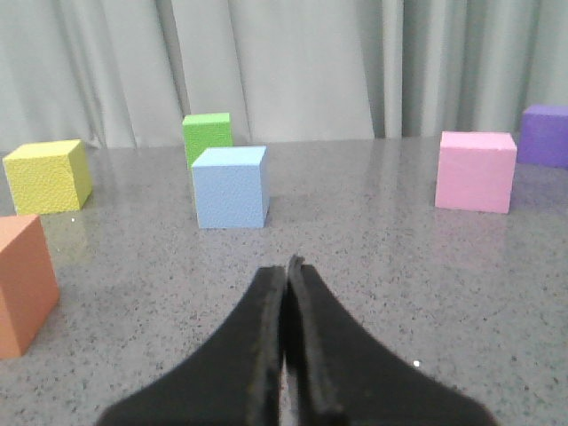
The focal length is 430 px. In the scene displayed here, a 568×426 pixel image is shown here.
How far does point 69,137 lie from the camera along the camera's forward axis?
0.707 metres

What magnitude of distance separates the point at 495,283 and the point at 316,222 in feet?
0.521

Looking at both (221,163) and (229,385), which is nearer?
(229,385)

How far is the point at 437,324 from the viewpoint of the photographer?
10.13 inches

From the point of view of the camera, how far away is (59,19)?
662mm

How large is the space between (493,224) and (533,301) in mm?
116

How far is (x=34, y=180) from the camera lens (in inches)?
17.20

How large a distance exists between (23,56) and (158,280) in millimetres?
534

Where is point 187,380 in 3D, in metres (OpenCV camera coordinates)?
(-0.014, 0.027, 0.062)

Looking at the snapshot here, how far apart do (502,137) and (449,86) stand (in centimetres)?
29.4

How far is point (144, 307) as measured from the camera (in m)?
0.288

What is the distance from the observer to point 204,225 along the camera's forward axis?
0.396 meters

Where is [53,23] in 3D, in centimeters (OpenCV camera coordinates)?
(-34.6, -25.4, 65.6)

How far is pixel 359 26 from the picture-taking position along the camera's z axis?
64.0 centimetres

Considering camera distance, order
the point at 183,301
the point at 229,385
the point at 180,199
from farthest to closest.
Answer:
the point at 180,199, the point at 183,301, the point at 229,385

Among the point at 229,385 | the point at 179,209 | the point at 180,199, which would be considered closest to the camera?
the point at 229,385

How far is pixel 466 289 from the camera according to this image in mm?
289

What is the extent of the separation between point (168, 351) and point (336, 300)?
185 millimetres

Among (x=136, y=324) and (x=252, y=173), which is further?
(x=252, y=173)

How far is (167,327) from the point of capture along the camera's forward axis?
0.874ft

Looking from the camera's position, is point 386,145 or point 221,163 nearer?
point 221,163

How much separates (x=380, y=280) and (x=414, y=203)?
0.492 ft

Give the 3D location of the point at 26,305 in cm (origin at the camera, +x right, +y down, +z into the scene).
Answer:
(-15.3, 6.6, 25.9)
